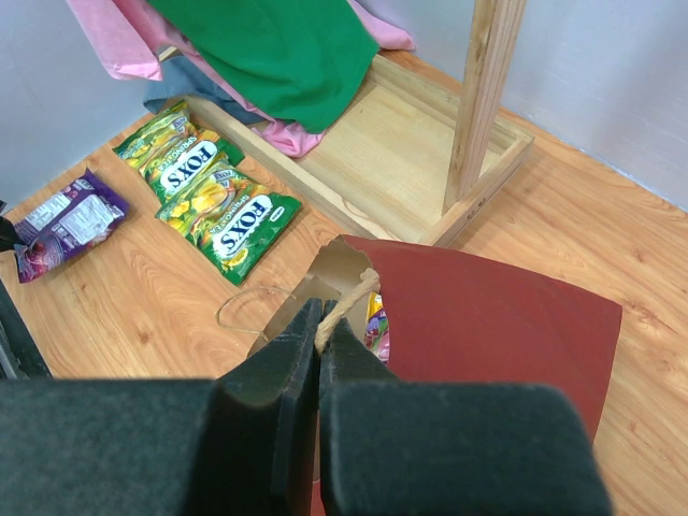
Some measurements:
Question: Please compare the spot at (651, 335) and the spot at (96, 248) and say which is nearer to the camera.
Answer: the spot at (651, 335)

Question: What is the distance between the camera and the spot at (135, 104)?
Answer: 730 millimeters

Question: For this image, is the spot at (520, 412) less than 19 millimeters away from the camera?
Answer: nope

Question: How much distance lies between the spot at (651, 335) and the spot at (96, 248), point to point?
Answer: 716 millimeters

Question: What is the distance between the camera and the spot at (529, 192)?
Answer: 548 millimeters

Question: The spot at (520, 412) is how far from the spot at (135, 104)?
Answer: 839 millimeters

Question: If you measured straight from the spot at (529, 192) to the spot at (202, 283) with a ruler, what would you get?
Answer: 447 millimeters

